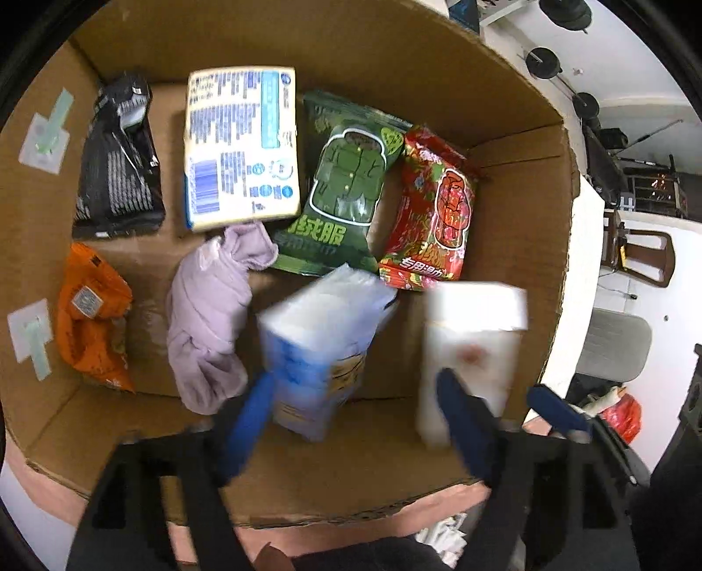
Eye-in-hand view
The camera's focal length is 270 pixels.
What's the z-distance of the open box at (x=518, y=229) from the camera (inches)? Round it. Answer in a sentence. The camera is 6 inches from the open box at (x=518, y=229).
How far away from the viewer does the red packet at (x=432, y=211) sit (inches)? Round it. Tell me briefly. Somewhere near 6 inches.
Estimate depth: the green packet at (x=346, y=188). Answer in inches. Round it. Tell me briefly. 5 inches from the camera.
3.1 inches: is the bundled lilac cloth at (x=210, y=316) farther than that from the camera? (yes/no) yes
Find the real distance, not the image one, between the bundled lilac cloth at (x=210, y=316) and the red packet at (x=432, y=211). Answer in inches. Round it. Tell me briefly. 6 inches or so.
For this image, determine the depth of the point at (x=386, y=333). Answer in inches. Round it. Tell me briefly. Depth: 8 inches.
